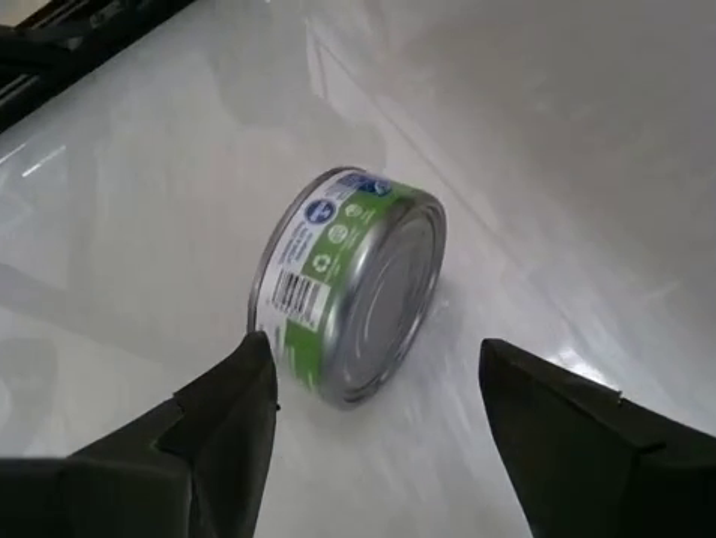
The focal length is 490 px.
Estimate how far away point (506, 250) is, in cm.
21.4
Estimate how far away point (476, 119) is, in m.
0.245
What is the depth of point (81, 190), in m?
0.318
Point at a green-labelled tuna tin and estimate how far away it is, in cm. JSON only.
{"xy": [348, 271], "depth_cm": 13.0}
